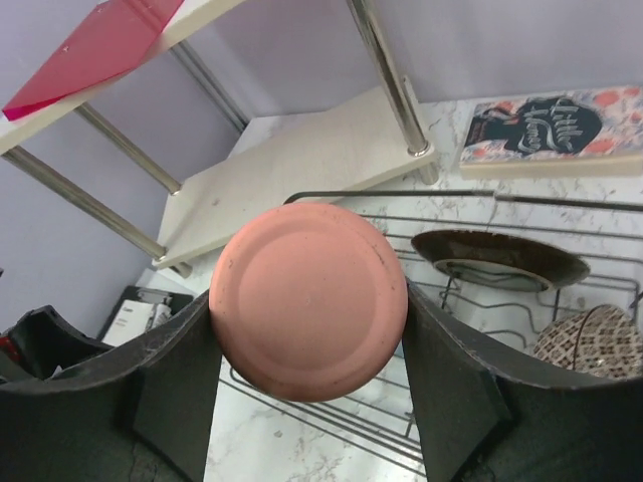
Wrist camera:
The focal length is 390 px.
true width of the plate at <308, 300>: 60 mm
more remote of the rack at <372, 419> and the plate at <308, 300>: The rack
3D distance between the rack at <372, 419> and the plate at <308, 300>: 369 mm
